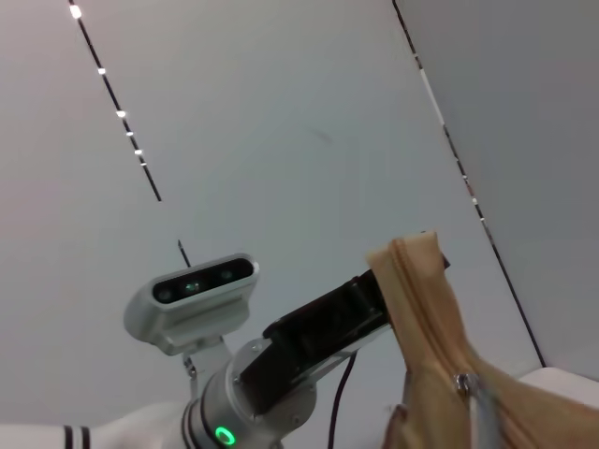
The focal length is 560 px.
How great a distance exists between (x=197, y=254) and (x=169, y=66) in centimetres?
25.5

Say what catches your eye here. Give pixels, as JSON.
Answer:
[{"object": "bag", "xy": [440, 412]}, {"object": "zipper", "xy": [420, 310]}]

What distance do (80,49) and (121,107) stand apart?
0.09 metres

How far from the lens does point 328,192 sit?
2.633 feet

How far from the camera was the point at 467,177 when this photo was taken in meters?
0.84

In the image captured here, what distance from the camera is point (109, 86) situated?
749 mm

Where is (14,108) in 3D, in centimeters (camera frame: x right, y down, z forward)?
(-37.0, -14.9, 72.8)

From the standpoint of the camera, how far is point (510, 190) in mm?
775

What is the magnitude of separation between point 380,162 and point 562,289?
0.976ft

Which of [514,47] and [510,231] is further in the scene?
[510,231]

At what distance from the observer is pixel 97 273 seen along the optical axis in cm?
74.6

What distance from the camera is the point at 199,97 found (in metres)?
0.77

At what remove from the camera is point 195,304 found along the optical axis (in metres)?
0.36

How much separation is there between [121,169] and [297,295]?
291mm

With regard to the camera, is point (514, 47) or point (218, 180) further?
point (218, 180)

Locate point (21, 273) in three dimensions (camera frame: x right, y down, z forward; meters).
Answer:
(-0.361, 0.061, 0.729)

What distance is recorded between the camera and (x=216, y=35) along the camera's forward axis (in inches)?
30.48
